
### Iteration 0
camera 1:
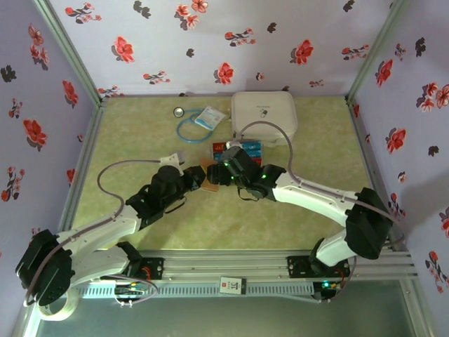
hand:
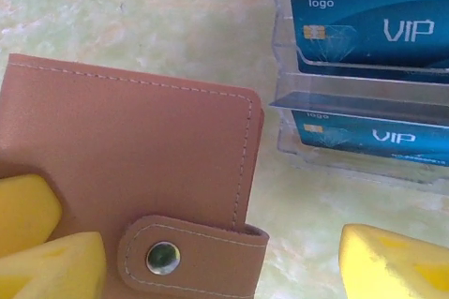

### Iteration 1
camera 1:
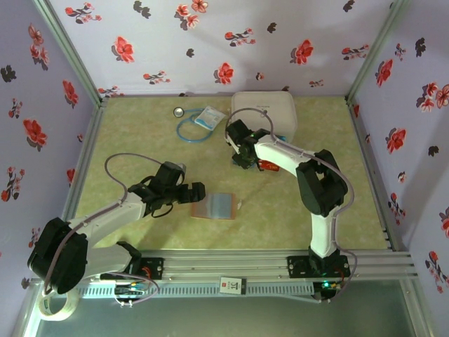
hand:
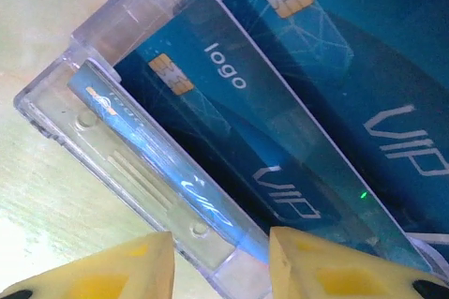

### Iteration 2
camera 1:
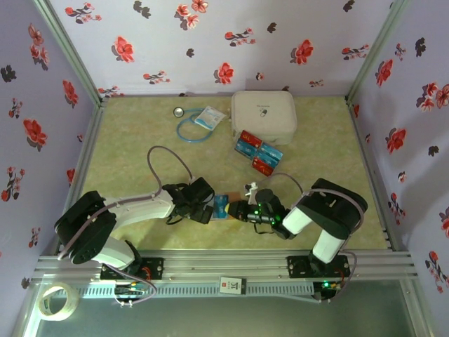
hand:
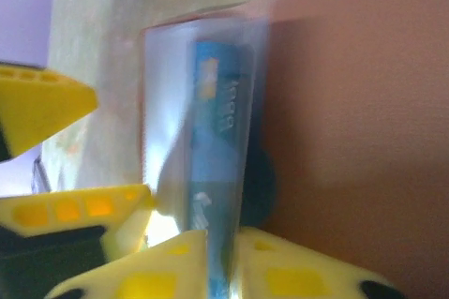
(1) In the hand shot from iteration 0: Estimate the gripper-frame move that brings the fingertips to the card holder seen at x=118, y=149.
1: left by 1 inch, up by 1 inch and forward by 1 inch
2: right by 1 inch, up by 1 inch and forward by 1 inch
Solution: 1
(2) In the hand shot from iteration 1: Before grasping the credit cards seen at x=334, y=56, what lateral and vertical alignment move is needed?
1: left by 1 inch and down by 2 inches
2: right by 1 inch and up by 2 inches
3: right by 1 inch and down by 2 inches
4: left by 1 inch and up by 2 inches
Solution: 2
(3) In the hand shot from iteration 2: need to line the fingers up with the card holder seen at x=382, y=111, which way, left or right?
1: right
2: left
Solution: 1
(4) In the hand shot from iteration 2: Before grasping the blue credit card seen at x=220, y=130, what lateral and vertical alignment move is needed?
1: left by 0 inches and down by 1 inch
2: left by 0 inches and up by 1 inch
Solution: 2
